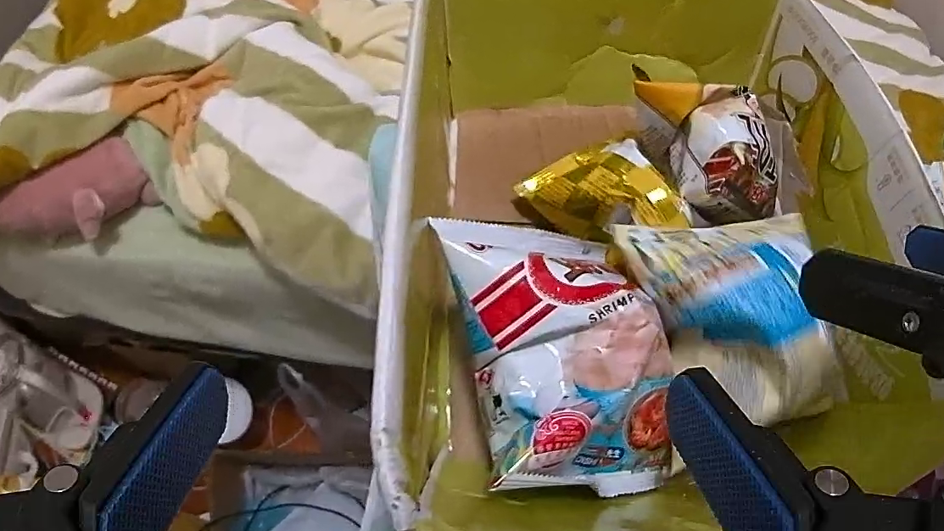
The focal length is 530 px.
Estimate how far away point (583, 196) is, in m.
0.282
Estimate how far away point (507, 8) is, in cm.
31.1
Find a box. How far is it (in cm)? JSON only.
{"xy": [515, 15], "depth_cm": 31.5}
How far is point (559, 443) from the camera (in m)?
0.184
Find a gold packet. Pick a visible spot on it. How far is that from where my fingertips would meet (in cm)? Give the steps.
Where the fingertips would meet: pixel (451, 365), depth ≈ 13.1 cm
Gold packet: pixel (594, 187), depth ≈ 27.9 cm
Ahead = object depth − fingertip depth = 27.9 − 13.1 = 14.8 cm
Right of the fingertips ≈ 7.8 cm
Down from the fingertips ≈ -5.7 cm
Straight-line distance = √(ahead² + right² + down²) = √(14.8² + 7.8² + (-5.7)²) = 17.7 cm
